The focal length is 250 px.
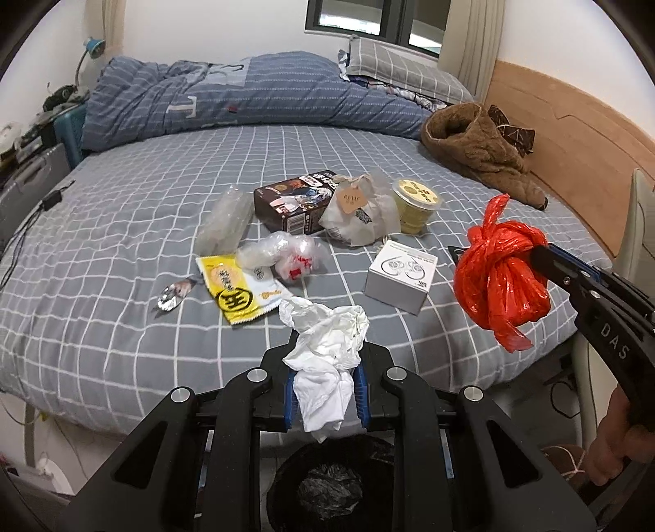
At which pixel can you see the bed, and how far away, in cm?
[123,229], 32.9 cm

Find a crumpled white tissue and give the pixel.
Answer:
(324, 360)

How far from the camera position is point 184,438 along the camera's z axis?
4.7 cm

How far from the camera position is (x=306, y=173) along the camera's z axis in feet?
1.732

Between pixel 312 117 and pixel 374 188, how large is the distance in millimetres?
682

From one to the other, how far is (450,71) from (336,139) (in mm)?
993

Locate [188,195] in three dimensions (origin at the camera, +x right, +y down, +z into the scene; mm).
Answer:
(-260, -140, 417)

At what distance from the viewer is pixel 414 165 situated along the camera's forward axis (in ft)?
2.188

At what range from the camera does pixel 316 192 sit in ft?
1.194

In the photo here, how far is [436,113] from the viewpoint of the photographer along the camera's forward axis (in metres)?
0.667

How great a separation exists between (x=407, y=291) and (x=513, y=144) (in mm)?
959

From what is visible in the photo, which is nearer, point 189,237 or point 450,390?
point 450,390

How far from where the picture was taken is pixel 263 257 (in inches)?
10.73

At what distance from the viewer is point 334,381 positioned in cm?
8.0

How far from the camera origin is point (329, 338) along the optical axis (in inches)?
3.62

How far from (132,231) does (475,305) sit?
46.8 cm

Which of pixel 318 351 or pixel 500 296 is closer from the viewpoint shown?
pixel 318 351

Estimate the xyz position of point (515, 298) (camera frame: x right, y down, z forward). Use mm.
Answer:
(109, 17, 113)

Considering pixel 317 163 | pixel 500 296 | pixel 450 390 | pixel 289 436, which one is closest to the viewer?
pixel 500 296

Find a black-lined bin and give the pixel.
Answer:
(328, 487)
